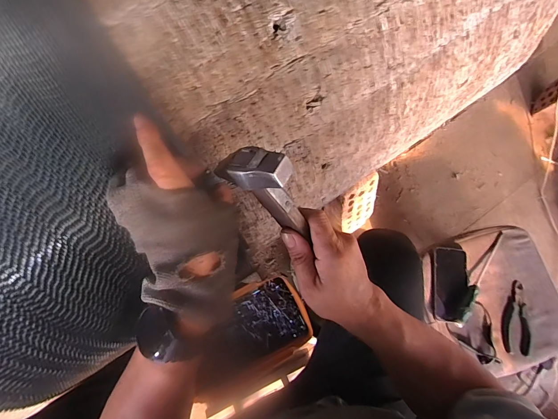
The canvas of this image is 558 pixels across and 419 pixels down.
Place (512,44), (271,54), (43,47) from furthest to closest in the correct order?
1. (512,44)
2. (271,54)
3. (43,47)

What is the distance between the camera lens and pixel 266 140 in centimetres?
36.9

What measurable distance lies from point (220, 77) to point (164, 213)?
15.2 cm

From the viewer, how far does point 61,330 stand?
0.359 metres

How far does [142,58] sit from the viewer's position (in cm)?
30.4

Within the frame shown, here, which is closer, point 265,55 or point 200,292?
point 200,292

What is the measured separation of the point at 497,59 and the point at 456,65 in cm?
10.4

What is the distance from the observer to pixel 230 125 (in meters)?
0.346

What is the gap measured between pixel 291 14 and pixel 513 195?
3.208 feet

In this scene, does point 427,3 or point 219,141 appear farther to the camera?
point 427,3

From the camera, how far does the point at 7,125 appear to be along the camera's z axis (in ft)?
0.911

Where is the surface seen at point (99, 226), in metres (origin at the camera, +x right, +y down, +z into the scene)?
(-0.179, 0.017, 0.327)

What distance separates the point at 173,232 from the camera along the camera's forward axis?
26.9 centimetres

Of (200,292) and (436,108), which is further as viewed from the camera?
(436,108)

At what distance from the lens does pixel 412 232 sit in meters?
0.970

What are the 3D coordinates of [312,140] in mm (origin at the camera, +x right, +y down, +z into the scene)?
(41, -85, 403)

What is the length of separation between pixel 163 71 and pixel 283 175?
16.5 centimetres

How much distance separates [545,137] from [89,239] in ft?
4.228

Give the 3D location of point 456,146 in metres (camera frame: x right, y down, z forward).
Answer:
(0.552, -0.196, 1.020)

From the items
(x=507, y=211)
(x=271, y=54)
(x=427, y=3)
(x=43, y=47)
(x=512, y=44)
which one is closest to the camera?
(x=43, y=47)

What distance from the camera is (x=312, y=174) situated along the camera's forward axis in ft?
1.437

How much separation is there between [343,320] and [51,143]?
32.6cm

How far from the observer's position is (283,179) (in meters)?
0.252
